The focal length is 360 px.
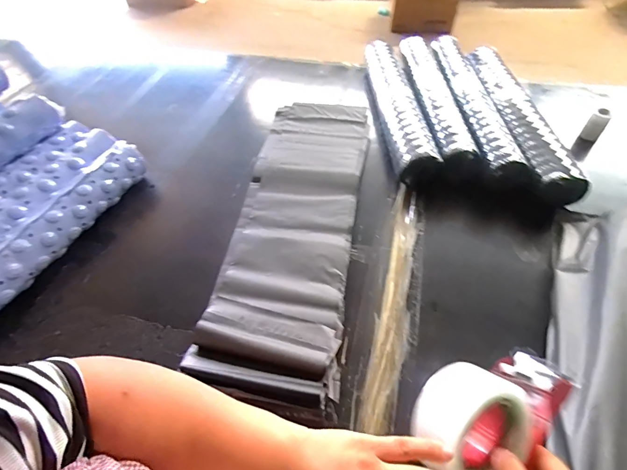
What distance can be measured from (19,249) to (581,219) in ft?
3.540

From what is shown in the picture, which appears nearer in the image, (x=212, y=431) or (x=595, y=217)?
(x=212, y=431)

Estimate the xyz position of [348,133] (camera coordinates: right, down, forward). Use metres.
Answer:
(0.088, -0.251, 0.884)

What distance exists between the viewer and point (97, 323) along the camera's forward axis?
609 mm

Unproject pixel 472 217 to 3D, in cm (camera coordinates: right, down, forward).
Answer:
(37.1, -4.1, 83.1)

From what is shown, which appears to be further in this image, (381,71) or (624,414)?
(381,71)

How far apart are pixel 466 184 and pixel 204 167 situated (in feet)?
2.366

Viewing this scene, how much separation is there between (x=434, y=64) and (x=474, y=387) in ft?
3.161

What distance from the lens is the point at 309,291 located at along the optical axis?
1.985ft

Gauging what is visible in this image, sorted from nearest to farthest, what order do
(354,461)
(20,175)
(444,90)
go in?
(354,461), (20,175), (444,90)

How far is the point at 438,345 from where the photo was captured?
575 millimetres

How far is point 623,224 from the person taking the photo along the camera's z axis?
635mm

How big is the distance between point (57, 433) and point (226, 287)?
36.7 cm

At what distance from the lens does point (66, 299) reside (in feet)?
2.162

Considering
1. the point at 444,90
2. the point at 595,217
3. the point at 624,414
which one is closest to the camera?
the point at 624,414

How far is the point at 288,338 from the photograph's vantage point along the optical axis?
0.519 m

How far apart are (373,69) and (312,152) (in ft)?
1.258

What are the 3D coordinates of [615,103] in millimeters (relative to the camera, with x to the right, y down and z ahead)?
(865, -378, 1019)

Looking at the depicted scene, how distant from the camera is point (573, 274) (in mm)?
611

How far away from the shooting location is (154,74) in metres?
1.295

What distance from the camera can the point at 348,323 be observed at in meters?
0.597

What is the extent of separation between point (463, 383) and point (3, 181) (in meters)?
0.944

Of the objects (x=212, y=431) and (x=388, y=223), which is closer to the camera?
(x=212, y=431)
